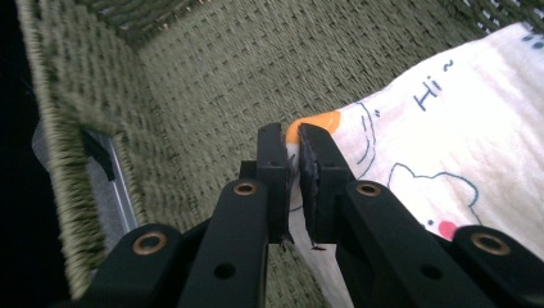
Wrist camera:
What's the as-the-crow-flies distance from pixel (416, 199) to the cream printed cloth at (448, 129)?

0.038 meters

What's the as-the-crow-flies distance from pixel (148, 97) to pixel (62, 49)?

0.086 meters

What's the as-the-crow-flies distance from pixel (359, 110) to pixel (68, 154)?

0.148 meters

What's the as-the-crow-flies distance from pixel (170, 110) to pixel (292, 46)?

0.128 meters

